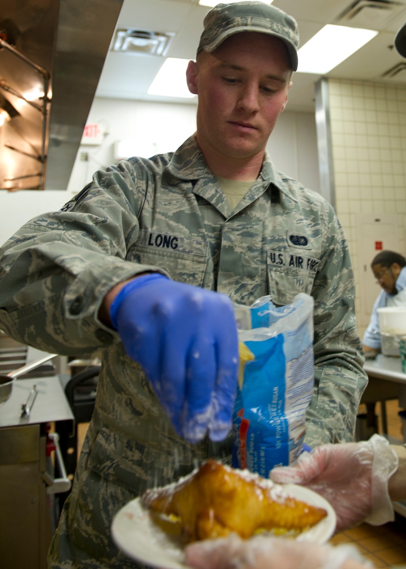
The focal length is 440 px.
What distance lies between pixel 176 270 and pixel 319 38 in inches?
153

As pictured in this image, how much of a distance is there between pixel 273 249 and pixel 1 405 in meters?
1.22

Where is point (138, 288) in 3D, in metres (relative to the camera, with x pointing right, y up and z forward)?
(-0.08, 0.00, 0.56)

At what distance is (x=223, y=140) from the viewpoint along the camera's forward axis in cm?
109

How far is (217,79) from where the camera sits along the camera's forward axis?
107 cm

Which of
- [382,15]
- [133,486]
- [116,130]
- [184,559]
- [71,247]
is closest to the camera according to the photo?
[184,559]

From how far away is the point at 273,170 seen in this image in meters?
1.21

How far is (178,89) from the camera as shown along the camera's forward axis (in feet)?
16.5

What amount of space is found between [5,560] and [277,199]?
1.68 metres

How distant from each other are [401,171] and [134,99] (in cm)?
324

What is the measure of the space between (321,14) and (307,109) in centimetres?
217

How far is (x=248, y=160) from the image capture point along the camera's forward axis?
1177 mm

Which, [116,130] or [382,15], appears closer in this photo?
[382,15]

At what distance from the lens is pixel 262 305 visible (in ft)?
2.89

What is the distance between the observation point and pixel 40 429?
1.74m

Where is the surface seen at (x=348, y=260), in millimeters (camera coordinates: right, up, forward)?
(401, 66, 1221)

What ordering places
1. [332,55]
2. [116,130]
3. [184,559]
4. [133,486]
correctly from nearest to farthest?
[184,559] < [133,486] < [332,55] < [116,130]

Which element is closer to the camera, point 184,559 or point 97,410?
point 184,559

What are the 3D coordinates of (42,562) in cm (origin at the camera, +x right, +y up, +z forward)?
(-63, -109, 175)

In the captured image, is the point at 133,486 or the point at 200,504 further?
the point at 133,486

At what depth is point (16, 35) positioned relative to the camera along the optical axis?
1417 millimetres

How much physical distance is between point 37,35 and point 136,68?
3.38m

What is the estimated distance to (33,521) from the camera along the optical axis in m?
1.73
